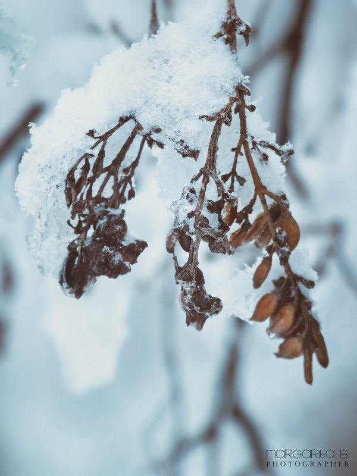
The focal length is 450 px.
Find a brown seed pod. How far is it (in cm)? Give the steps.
Position in the image: (321, 349)
Opposite edges: (317, 331), (325, 368)
Size in the image = √((325 − 317)² + (368 − 331)²) = 38 px
Physical size ≈ 1.2 cm
Distance = focal length × physical size / size in the image = 450 × 1.2 / 38 = 14.2 cm
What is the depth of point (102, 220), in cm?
14.5
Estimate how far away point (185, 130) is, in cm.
14.2
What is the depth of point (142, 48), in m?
0.159
